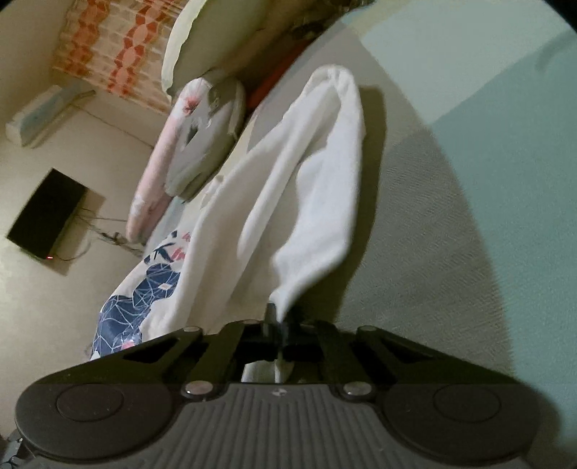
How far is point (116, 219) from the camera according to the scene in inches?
76.01

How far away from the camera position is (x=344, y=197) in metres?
0.13

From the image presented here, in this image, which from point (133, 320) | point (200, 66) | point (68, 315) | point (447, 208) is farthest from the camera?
point (68, 315)

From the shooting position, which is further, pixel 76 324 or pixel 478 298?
pixel 76 324

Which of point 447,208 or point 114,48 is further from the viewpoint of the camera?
point 114,48

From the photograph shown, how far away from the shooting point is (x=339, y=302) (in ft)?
0.41

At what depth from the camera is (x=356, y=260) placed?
0.13 m

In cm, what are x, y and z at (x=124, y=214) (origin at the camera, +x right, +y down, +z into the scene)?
(-130.4, -27.7, 199.6)

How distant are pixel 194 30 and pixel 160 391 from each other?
589 mm

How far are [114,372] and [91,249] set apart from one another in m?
2.16

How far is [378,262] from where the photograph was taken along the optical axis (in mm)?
117

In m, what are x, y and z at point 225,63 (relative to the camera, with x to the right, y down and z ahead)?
(-0.137, -0.465, 0.558)

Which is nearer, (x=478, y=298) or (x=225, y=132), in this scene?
(x=478, y=298)

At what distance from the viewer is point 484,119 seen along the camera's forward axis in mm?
88

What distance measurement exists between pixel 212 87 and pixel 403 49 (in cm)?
57.1

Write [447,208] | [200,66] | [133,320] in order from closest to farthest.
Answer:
[447,208], [133,320], [200,66]

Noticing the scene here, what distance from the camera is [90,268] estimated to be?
64.93 inches

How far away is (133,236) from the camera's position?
1.38 m

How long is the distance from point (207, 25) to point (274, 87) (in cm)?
20.3

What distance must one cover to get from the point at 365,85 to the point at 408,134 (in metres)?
0.10

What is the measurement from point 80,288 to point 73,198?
70.5cm

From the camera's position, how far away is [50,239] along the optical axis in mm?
1410

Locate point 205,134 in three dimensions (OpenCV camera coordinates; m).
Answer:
(-0.157, -0.239, 0.523)
